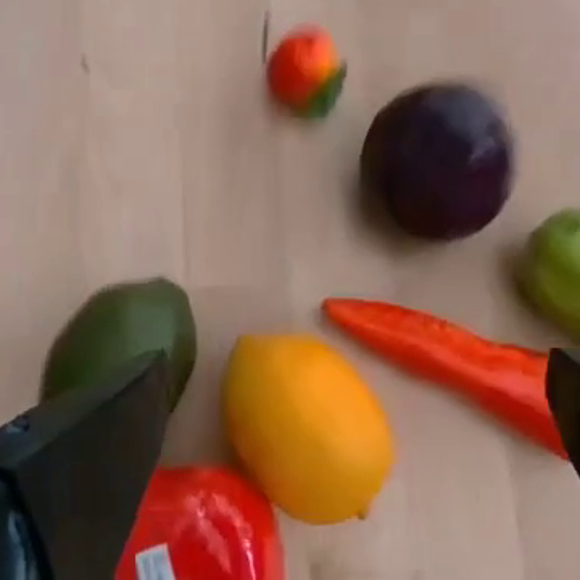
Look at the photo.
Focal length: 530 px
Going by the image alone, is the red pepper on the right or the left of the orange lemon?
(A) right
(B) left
B
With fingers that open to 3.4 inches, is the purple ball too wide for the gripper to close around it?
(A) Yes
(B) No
B
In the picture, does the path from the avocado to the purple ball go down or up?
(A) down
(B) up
B
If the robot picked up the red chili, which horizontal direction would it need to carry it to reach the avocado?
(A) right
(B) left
B
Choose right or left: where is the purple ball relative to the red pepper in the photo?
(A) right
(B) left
A
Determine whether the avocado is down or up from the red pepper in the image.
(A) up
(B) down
A
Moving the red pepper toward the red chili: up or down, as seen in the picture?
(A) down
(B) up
B
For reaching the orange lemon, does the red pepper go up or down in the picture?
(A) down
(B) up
B
